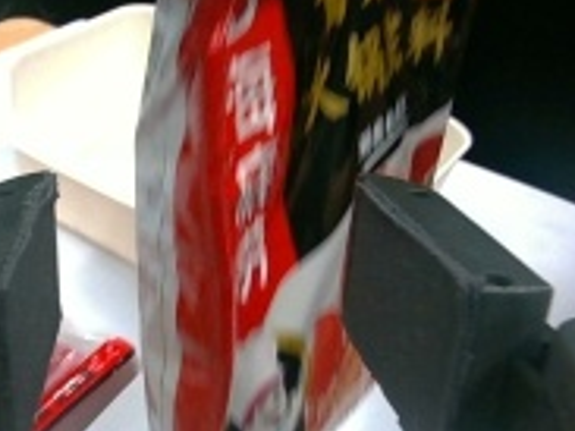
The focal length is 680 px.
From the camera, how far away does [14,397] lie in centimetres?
7.8

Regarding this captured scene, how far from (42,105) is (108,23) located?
73mm

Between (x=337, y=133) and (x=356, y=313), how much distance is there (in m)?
0.068

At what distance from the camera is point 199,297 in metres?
0.142

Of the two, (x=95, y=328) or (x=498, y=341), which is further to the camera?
(x=95, y=328)

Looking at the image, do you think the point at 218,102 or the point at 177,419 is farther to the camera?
the point at 177,419

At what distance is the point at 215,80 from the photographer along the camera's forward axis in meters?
0.124

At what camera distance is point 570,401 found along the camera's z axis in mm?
74

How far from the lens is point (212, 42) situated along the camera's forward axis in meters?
0.121

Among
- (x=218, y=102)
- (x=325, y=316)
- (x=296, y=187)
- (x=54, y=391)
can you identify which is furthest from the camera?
(x=54, y=391)

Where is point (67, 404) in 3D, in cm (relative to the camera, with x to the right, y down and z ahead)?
(-9.7, 8.4, 28.8)

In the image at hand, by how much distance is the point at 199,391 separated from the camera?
15.4 centimetres

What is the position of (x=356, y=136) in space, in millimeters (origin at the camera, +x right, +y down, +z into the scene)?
(16, -19, 175)

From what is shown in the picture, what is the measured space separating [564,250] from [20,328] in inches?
18.26

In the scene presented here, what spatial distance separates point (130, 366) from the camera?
1.079 ft

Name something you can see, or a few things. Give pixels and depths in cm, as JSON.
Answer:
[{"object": "packet", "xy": [252, 196], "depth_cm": 14.2}]

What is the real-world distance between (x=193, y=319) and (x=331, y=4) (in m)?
0.074

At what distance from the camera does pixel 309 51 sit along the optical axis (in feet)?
0.488
